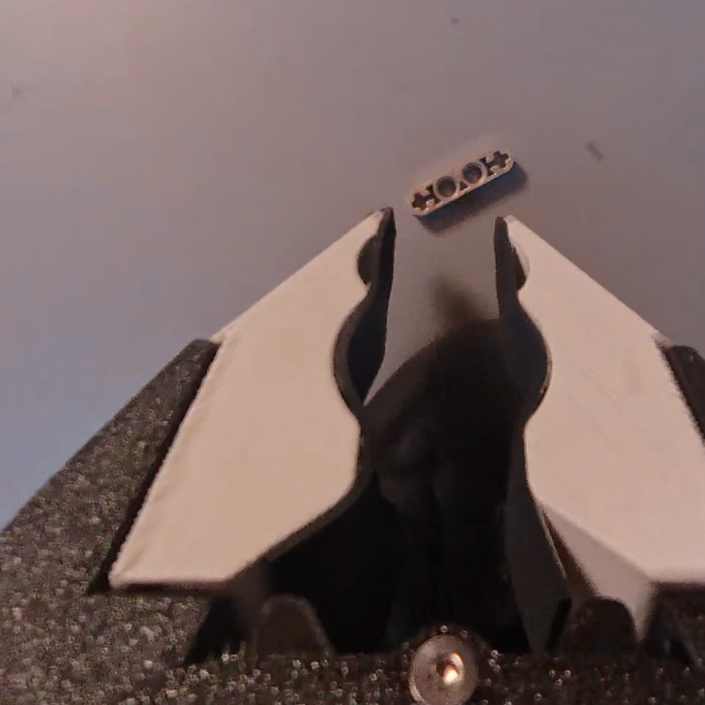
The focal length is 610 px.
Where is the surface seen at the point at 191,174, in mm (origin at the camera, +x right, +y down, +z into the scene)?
(-42, -50, 172)

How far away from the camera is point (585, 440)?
0.253 feet

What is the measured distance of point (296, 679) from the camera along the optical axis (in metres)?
0.056

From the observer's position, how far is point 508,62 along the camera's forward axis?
0.154m

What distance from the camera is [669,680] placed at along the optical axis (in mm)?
51

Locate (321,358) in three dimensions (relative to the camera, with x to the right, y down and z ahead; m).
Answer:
(-0.004, 0.001, 0.095)

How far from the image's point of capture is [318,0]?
16.0 cm

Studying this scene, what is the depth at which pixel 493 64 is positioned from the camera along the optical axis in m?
0.155

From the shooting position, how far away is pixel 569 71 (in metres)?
0.152

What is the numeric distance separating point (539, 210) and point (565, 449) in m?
0.101

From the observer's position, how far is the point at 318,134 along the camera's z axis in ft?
0.543

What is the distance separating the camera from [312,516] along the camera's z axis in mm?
73

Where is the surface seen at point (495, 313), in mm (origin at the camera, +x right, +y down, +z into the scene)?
(41, -11, 164)

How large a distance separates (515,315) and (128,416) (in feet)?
0.200
